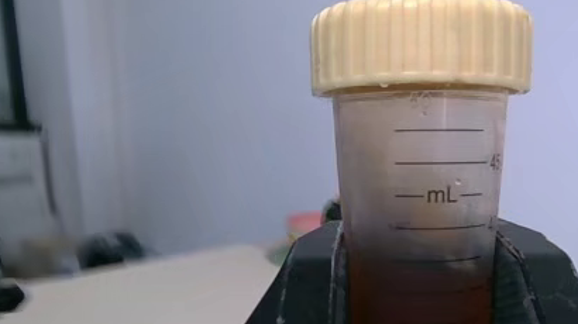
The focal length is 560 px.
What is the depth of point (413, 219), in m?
0.078
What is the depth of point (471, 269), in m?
0.080
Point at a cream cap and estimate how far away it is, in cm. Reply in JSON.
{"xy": [403, 37], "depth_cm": 7.0}
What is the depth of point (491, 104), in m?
0.078
